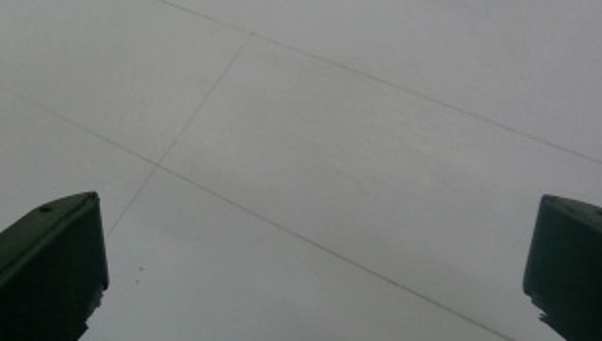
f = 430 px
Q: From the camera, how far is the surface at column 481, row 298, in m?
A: approximately 0.175m
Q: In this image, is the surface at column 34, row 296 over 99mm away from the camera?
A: no
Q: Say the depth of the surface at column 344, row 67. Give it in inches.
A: approximately 9.0in
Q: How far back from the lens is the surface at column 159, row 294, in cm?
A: approximately 17.7cm
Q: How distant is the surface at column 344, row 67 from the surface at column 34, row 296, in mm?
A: approximately 191mm
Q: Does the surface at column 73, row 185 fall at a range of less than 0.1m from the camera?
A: no
